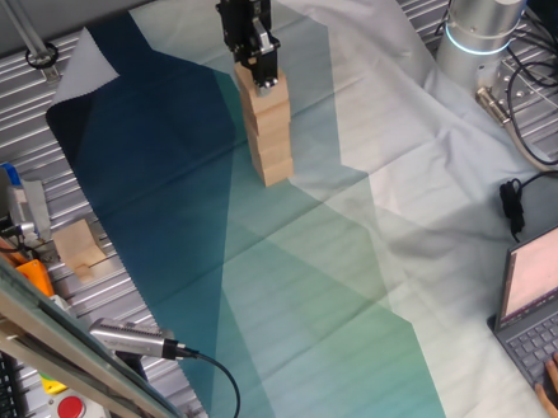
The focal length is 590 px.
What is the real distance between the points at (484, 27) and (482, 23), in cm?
1.0
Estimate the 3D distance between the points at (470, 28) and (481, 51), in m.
0.058
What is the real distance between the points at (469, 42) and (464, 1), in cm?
8.2
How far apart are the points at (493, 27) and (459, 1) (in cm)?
7.4
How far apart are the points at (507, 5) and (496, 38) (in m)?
0.079
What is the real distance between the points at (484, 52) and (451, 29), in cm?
7.4
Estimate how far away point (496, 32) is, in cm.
103.4
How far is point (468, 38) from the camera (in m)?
1.056
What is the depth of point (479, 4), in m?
0.984
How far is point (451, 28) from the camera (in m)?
1.073
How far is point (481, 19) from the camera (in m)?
1.009
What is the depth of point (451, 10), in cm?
105.5
